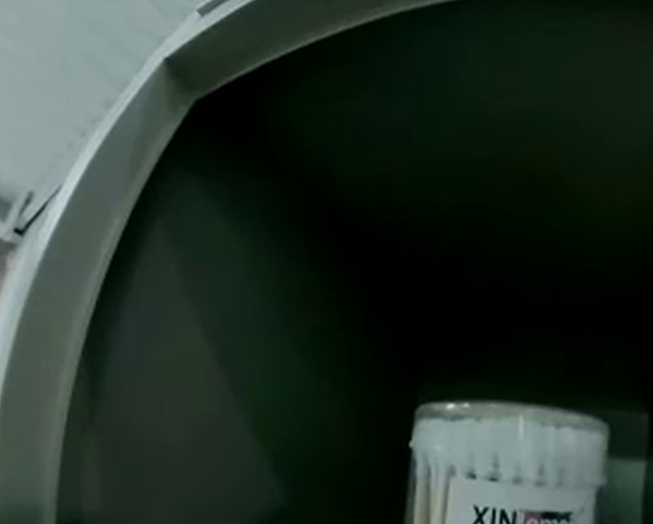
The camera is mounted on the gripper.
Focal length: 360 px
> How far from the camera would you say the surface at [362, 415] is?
12.8 inches.
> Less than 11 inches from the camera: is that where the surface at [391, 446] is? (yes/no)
No.
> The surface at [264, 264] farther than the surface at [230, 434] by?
1.6 inches.
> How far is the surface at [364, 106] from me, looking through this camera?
8.0 inches.
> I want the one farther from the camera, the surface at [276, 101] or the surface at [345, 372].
The surface at [345, 372].
